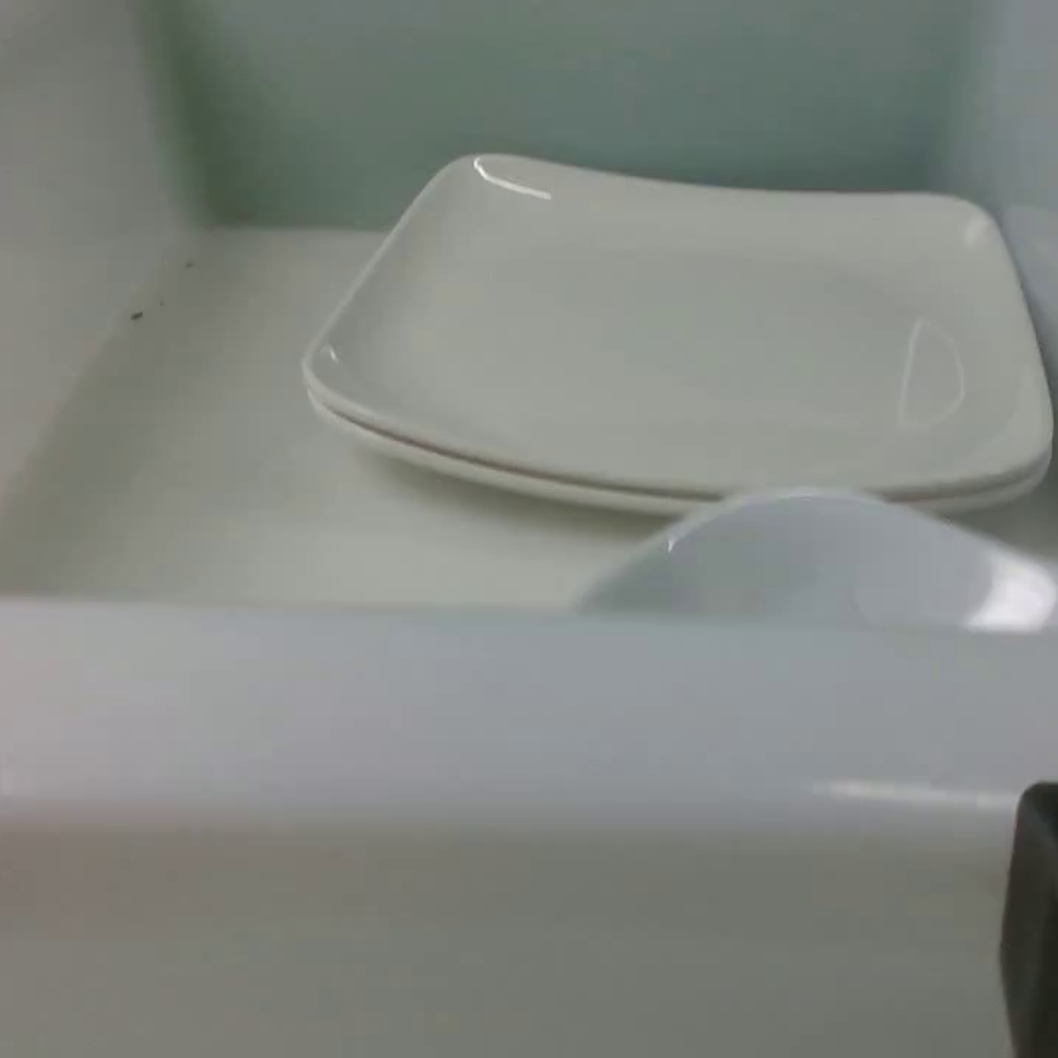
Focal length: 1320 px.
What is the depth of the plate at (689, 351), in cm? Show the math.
Actual size ≈ 24.2 cm
Edge pixels: (334, 312), (1047, 378)
Size in pixels = √((1047 − 334)² + (378 − 312)²) = 716 px
Depth = focal length × actual size / size in pixels = 1320 × 24.2 / 716 = 44.6 cm
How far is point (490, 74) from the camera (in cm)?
54.2
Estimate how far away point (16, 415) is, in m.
0.410
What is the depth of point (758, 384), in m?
0.450
